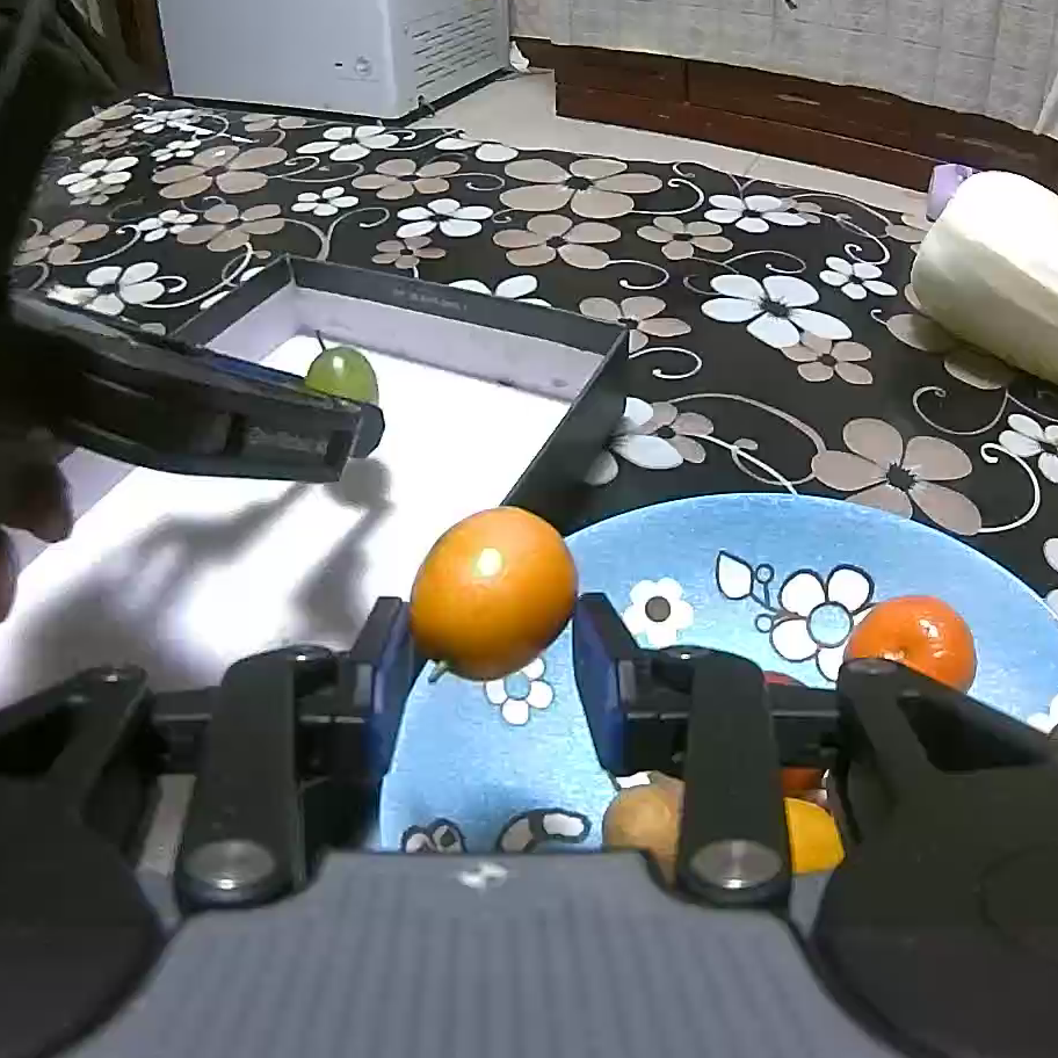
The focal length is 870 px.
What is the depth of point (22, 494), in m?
0.18
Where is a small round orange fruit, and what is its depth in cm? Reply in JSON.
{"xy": [494, 591], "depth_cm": 13.4}
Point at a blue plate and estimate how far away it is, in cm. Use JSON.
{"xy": [765, 580], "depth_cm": 26.5}
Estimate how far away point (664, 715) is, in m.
0.09
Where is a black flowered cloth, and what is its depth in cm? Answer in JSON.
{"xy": [991, 454], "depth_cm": 32.7}
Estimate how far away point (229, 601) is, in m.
0.29
